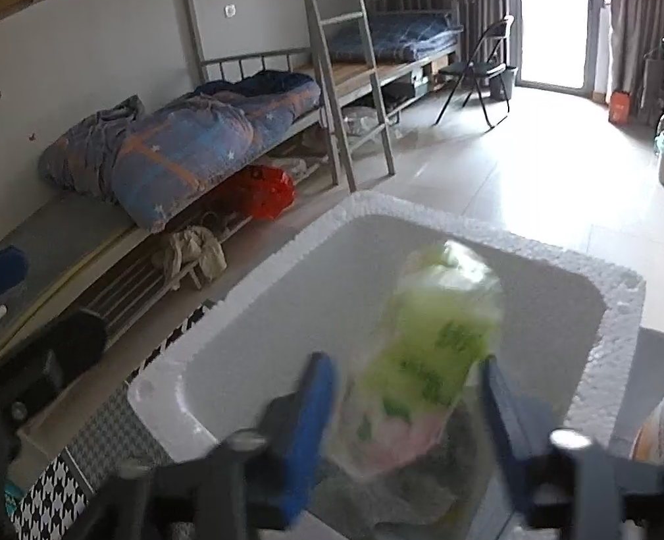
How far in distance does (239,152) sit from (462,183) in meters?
1.169

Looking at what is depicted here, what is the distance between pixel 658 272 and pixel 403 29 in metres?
2.552

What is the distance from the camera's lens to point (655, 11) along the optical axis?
1.810m

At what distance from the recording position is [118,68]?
1792mm

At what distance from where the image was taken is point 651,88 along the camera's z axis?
191.1cm

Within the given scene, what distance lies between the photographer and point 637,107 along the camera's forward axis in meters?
2.206

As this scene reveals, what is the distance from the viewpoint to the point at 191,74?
217.4 cm

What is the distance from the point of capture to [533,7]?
2.559 metres

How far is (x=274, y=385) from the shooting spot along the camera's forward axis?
0.204m

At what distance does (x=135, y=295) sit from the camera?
5.063 feet

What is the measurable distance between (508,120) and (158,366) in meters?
2.857

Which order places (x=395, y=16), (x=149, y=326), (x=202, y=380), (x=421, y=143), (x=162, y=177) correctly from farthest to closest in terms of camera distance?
(x=395, y=16) > (x=421, y=143) > (x=149, y=326) > (x=162, y=177) > (x=202, y=380)

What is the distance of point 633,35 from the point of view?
2015 mm

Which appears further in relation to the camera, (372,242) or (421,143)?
(421,143)

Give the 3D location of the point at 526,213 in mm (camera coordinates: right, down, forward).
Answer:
(875, -260, 1669)

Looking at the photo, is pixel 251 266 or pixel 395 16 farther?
pixel 395 16

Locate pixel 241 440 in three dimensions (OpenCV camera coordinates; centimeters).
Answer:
(-2.0, 3.6, 8.0)

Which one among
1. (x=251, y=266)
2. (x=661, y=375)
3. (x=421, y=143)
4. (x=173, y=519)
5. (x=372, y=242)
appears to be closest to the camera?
(x=173, y=519)

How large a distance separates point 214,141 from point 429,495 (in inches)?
48.16

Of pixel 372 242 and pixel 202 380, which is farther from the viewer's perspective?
pixel 372 242

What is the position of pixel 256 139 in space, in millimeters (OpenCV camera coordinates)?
(-298, -490, 1468)

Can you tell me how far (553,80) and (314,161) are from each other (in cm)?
237.6

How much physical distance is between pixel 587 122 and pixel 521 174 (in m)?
1.077
